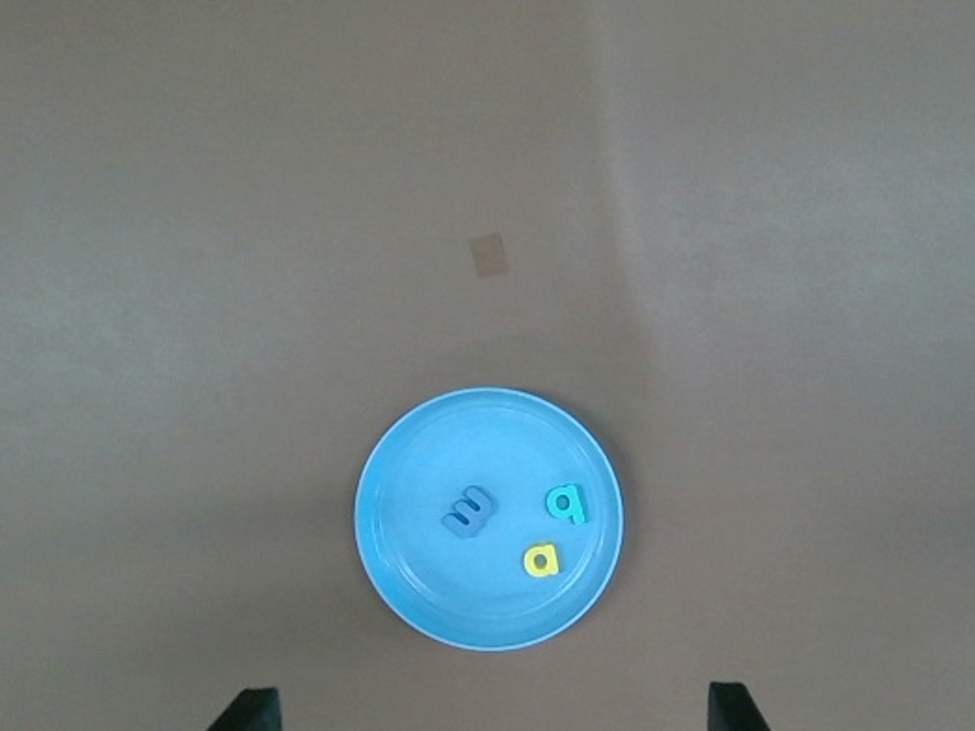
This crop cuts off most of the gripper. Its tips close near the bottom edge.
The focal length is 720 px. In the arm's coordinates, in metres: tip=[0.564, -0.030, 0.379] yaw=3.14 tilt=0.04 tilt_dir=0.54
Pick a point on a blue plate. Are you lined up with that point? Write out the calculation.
Blue plate: at (427, 584)
Spot straight below the gripper: (550, 452)
Gap right in the picture ≈ -0.096 m
Gap up in the picture ≈ -0.100 m
Picture right, in the arm's axes = (cos(yaw), sin(yaw)) = (cos(3.14), sin(3.14)) = (-1.000, 0.002)
Picture up, in the arm's axes = (-sin(yaw), cos(yaw)) = (-0.002, -1.000)
Move = gap right * picture right + gap up * picture up = -0.096 * (-1.000, 0.002) + (-0.100) * (-0.002, -1.000) = (0.096, 0.100) m
New position = tip + move = (0.564, -0.030) + (0.096, 0.100) = (0.660, 0.070) m
Length of the move = sqrt(0.096^2 + 0.100^2) = 0.139 m
Lined up (within 0.02 m)? 0.139 >= 0.02, so no
